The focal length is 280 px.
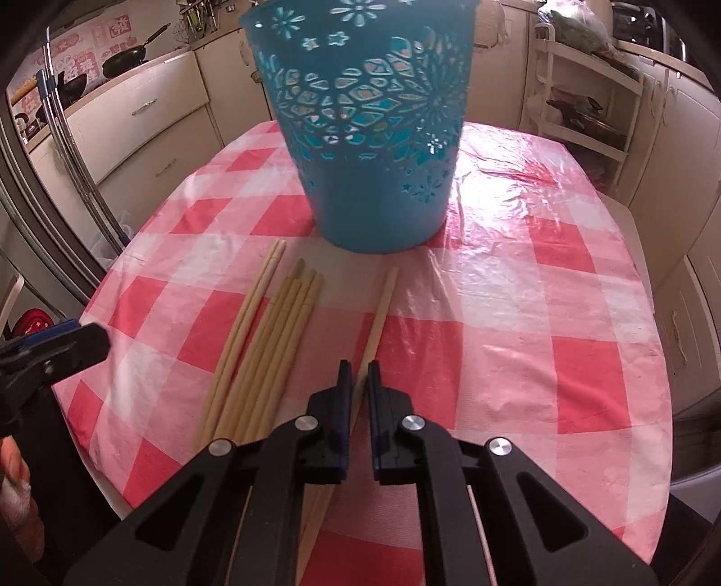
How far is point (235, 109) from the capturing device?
1.046 meters

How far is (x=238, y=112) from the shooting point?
1.064 metres

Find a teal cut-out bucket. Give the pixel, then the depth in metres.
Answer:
(370, 131), 0.106 metres

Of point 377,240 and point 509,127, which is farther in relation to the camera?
point 509,127

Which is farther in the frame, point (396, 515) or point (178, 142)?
point (178, 142)

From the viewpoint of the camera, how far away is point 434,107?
0.100 meters

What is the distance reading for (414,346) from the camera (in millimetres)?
139

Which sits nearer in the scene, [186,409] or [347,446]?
[347,446]

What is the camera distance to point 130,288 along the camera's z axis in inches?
7.48

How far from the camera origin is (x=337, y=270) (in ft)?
0.576

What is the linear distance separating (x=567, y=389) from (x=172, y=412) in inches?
8.60

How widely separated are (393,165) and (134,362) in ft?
0.689

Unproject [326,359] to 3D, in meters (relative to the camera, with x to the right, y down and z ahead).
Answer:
(-0.018, 0.030, 0.140)

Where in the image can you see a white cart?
(586, 99)

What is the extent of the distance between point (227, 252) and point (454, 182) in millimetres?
204

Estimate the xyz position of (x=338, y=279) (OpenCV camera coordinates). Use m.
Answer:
(-0.014, -0.014, 0.171)

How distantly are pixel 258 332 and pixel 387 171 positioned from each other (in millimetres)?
113

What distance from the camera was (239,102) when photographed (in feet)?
3.311

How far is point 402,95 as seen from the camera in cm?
9.1
